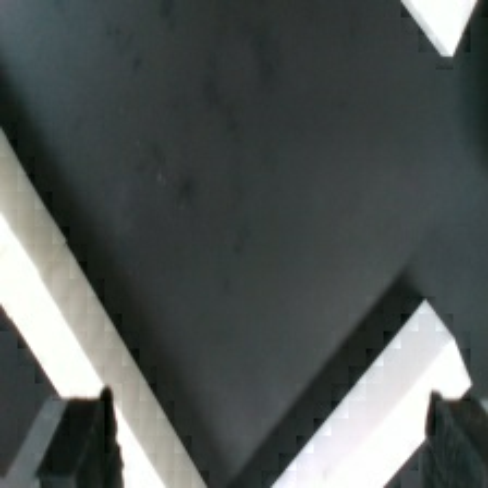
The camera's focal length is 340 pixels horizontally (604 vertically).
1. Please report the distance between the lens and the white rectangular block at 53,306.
17.0 centimetres
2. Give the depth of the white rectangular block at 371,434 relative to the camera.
19.0 centimetres
